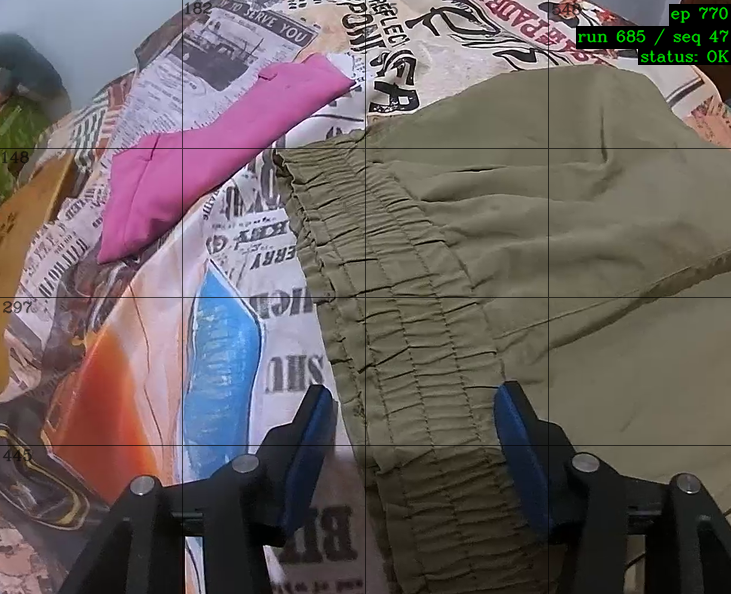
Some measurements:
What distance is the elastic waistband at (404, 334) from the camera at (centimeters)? Approx. 12.2 cm.
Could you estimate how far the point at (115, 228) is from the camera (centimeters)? Approx. 25.1 cm.
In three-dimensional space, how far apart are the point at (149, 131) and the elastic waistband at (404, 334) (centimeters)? Approx. 40.1 cm.
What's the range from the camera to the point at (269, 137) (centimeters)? Approx. 22.9 cm.
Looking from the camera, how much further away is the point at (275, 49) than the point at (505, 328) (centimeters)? Approx. 26.5 cm.
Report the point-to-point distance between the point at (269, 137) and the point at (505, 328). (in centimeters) Approx. 19.9 cm.
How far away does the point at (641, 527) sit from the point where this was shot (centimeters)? Approx. 5.3 cm.
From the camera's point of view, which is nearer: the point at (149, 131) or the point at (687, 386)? The point at (687, 386).
